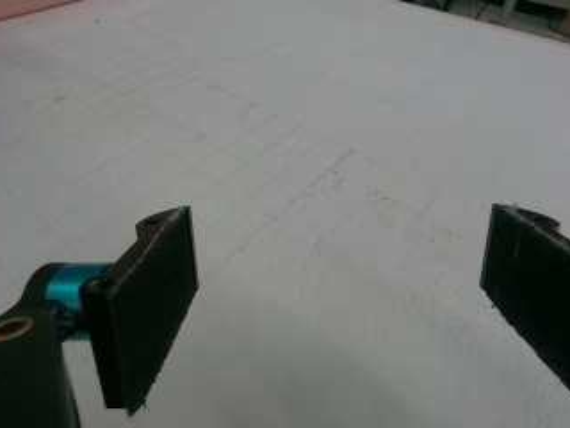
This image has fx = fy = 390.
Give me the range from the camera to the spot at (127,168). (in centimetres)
21.4cm
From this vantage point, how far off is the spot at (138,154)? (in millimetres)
222mm
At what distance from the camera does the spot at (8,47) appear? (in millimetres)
321mm
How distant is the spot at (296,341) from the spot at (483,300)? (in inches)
3.1in
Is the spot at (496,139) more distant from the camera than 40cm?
No
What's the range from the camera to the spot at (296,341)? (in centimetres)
14.4cm
